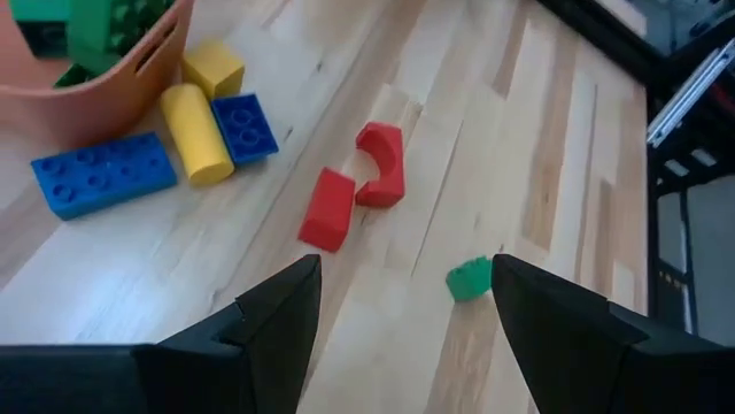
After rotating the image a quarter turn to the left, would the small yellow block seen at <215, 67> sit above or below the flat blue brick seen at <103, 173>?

Above.

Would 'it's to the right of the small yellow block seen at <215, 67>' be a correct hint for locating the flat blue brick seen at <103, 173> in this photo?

No.

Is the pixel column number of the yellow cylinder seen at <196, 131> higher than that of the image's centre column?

No.

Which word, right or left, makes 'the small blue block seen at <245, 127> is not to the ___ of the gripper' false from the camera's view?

Left.

